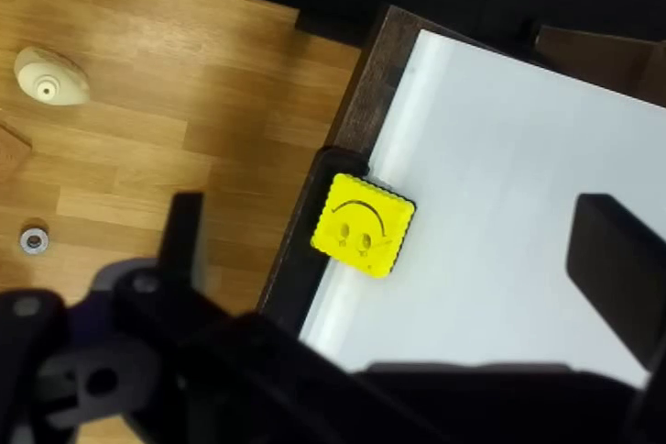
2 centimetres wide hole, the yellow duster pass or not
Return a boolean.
false

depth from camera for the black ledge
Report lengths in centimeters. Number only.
45.5

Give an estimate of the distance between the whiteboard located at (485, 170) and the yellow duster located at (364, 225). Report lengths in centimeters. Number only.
7.9

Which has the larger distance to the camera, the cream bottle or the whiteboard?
cream bottle

